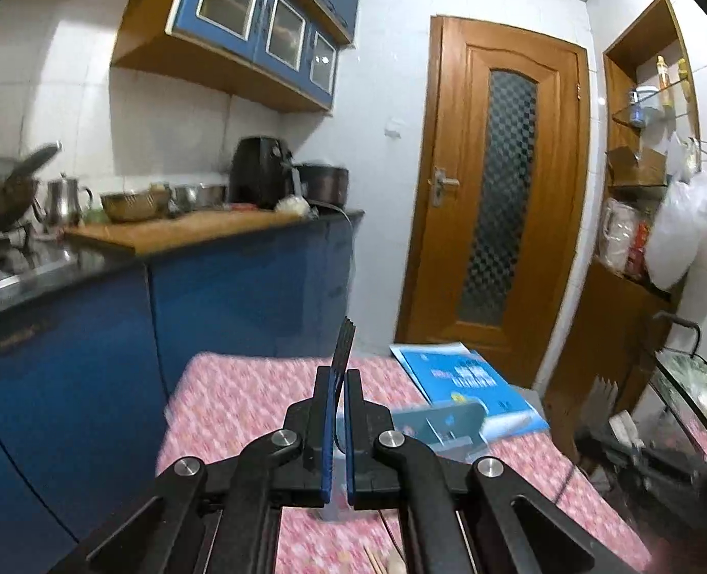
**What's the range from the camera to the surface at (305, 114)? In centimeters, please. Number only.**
154.5

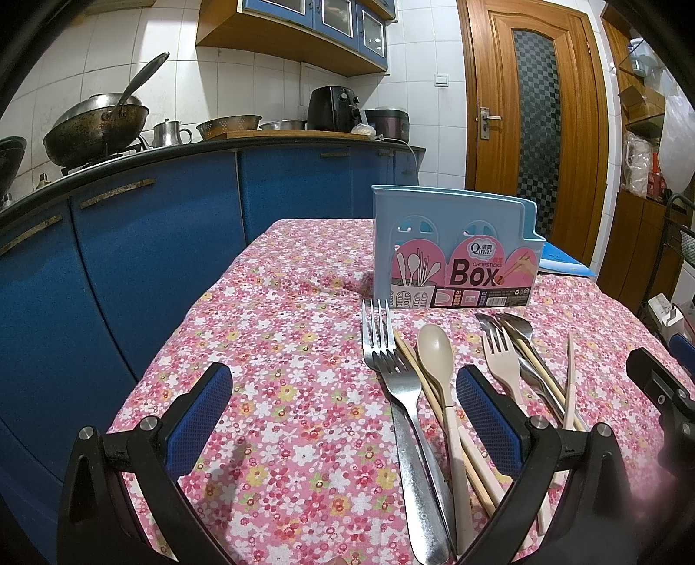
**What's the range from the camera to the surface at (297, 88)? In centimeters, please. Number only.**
111.4

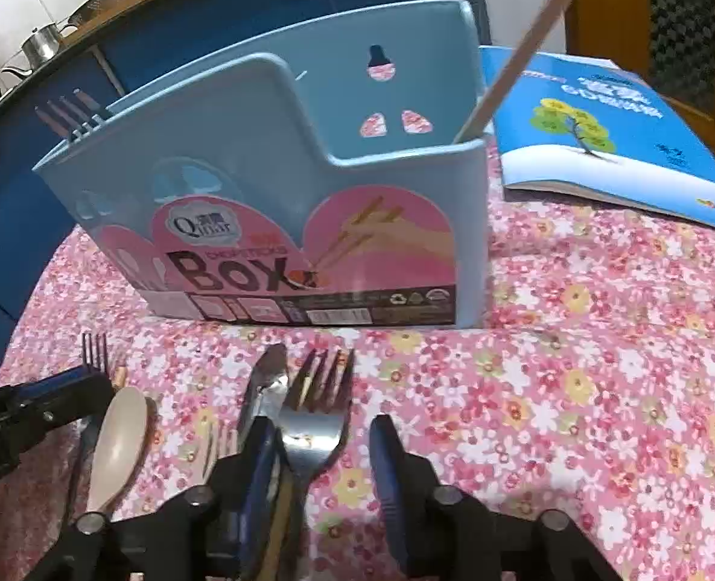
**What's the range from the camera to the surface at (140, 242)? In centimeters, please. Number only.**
13.7

